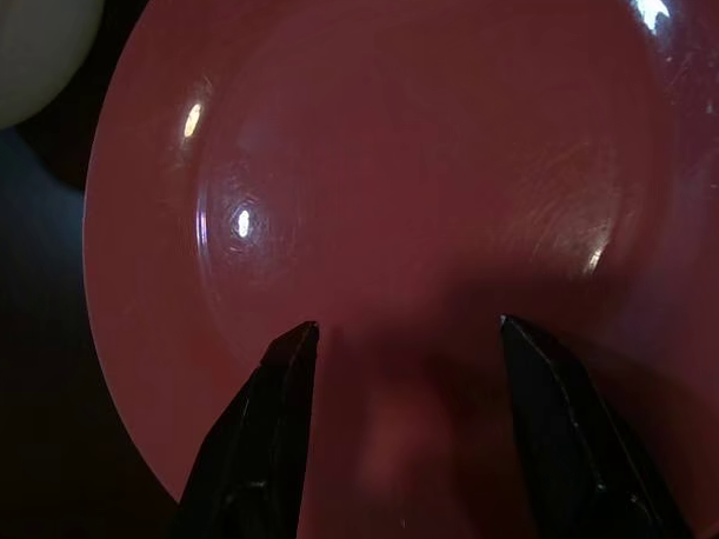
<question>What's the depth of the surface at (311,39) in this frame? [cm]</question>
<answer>14.3</answer>
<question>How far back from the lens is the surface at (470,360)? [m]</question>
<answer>0.112</answer>
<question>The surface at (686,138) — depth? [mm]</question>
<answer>95</answer>
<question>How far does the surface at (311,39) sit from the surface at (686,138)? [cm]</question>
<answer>10.2</answer>
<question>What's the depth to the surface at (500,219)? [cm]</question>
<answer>11.3</answer>
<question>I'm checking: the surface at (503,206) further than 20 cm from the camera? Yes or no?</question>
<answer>No</answer>
